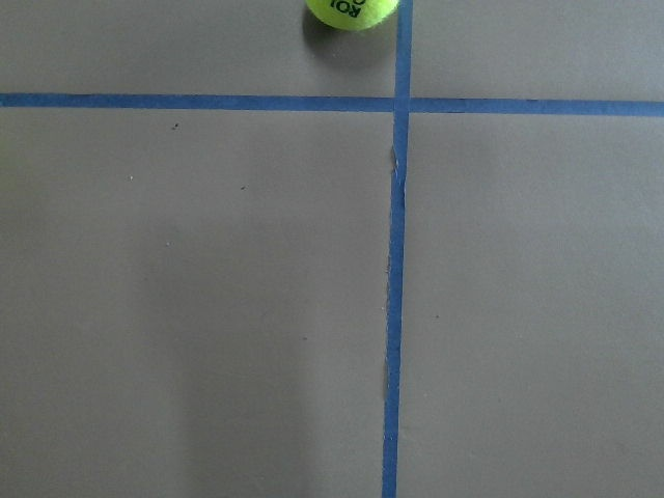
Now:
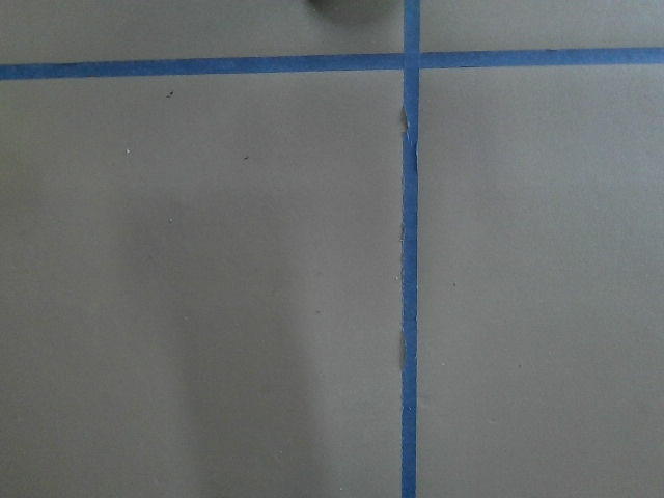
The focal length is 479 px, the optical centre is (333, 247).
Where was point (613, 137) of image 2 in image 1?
[590, 182]
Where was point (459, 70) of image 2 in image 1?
[445, 114]
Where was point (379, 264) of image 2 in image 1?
[365, 294]
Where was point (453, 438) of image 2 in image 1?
[434, 470]
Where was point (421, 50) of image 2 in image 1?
[411, 95]
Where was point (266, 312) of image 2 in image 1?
[254, 337]
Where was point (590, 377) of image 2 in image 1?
[569, 413]
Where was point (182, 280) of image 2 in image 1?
[175, 302]
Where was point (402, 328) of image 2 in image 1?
[385, 358]
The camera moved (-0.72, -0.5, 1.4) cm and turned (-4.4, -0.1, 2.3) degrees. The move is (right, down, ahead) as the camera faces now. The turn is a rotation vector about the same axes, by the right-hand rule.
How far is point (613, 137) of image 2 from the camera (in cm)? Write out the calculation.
In image 1: (590, 182)
Lens distortion: small
With the camera's turn undone = (590, 182) rotated by (4.4, 0.1, -2.3) degrees = (591, 133)
Disparity in x = 591 - 613 = -22 px
Pixels from centre = 591 - 333 = 258 px
Depth = (focal length * move right - pixels from centre * move ahead) / disparity = (479 * (-0.72) - 258 * 1.4) / (-22) = (-344.88 - 361.2) / (-22) = -706.08 / (-22) = 32.1 cm
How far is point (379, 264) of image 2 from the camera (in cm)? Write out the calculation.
In image 1: (365, 294)
Lens distortion: small
With the camera's turn undone = (365, 294) rotated by (4.4, 0.1, -2.3) degrees = (367, 256)
Disparity in x = 367 - 379 = -12 px
Pixels from centre = 367 - 333 = 34 px
Depth = (focal length * move right - pixels from centre * move ahead) / disparity = (479 * (-0.72) - 34 * 1.4) / (-12) = (-344.88 - 47.6) / (-12) = -392.48 / (-12) = 32.7 cm
